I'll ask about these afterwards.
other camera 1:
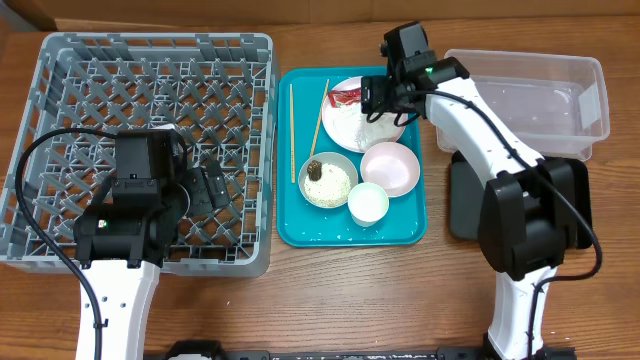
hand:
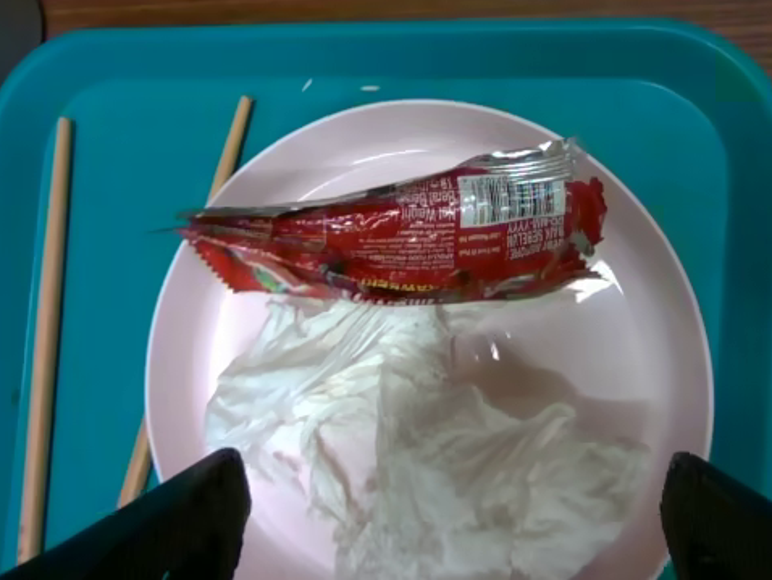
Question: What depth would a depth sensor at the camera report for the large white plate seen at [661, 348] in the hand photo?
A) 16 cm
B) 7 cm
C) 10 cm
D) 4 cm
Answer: A) 16 cm

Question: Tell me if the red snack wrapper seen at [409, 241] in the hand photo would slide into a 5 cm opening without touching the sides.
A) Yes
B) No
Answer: A) Yes

